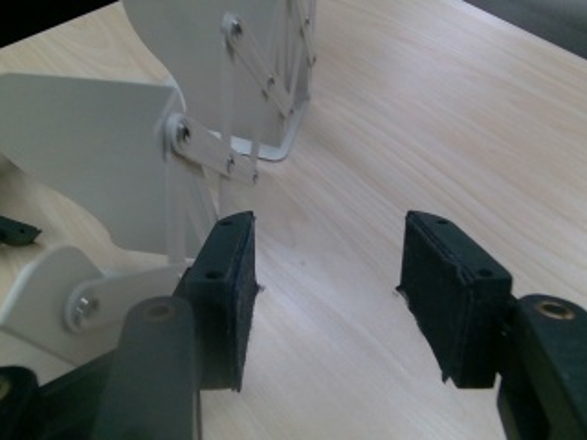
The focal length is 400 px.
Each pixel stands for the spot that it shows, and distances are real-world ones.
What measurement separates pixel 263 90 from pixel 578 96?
315mm

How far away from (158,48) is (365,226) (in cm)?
18.5

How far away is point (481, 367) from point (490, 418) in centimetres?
18.5

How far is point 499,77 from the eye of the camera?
382mm

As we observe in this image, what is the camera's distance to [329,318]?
0.832ft

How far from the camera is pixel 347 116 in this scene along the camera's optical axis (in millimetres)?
350

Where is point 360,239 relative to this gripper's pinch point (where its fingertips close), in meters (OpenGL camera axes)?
(0.038, -0.007, -0.171)

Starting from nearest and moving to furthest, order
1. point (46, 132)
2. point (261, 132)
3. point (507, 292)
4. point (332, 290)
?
point (507, 292) → point (46, 132) → point (332, 290) → point (261, 132)

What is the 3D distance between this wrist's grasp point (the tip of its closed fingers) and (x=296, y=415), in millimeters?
153

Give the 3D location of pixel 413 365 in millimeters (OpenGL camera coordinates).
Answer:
(72, -88, -239)

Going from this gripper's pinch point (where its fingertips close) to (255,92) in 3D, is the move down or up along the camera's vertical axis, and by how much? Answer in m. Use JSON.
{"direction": "up", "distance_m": 0.082}

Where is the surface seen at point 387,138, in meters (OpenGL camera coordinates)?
(0.080, 0.069, -0.336)

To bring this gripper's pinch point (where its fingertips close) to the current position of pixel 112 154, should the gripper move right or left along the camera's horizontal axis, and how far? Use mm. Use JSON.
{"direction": "left", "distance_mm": 80}

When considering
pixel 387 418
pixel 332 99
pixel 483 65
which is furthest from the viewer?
pixel 483 65

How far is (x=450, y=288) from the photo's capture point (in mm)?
79

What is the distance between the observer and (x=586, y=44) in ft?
4.729

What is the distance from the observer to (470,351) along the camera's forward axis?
75 millimetres

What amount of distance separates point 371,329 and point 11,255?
25.1cm

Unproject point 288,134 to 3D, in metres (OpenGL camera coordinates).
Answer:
(-0.004, 0.071, -0.333)

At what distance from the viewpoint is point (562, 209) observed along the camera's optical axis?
0.299 meters

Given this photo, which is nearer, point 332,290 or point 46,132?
point 46,132

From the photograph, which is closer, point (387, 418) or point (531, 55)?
point (387, 418)

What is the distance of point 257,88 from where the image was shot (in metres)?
0.233

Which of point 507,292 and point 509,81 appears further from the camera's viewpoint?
point 509,81

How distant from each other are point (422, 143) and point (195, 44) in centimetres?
19.5

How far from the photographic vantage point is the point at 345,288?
0.264 m

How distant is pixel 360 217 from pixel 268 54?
130 millimetres
